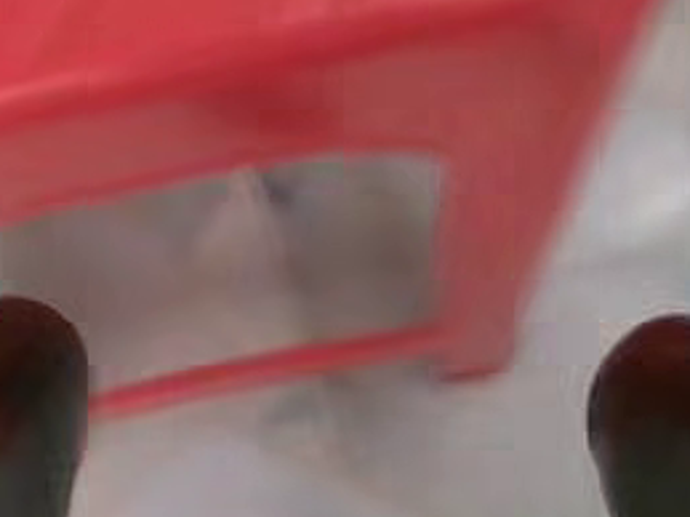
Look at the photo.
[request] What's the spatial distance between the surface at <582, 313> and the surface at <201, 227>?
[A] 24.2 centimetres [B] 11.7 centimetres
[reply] [A]
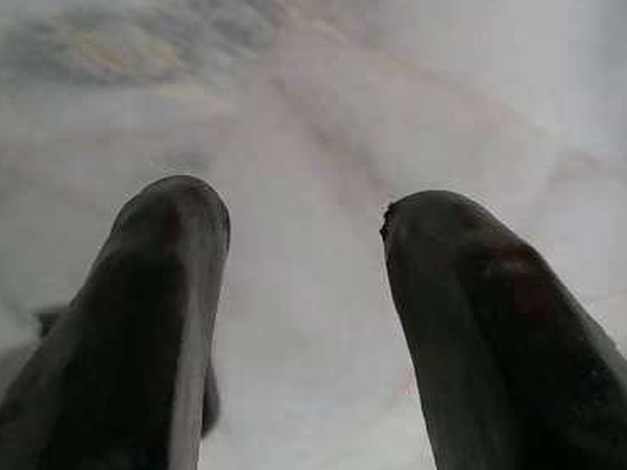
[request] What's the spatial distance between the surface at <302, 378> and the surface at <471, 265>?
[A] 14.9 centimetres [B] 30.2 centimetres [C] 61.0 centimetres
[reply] [C]
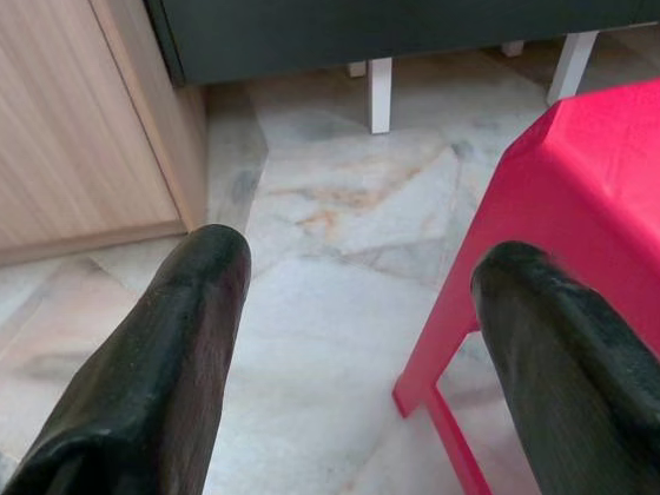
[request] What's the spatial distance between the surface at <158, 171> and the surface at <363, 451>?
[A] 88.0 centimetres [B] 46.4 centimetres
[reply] [B]
